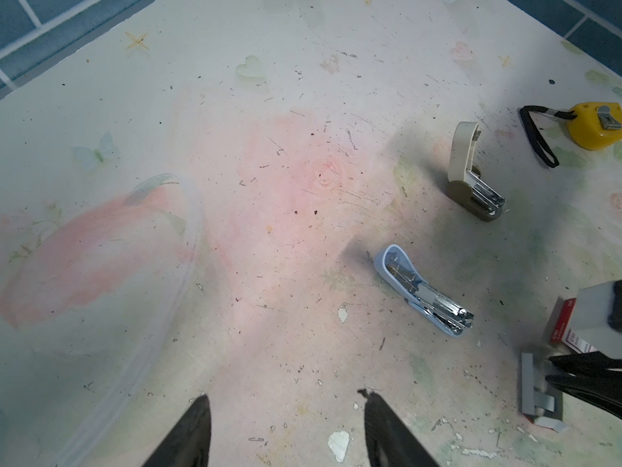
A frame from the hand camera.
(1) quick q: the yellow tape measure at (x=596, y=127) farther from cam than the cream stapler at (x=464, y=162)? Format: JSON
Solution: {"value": true}
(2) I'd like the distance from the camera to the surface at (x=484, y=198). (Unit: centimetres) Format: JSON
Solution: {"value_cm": 30.1}
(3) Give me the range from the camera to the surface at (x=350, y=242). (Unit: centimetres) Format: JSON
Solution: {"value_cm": 27.6}
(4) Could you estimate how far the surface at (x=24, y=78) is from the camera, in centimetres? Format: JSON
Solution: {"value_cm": 28.4}
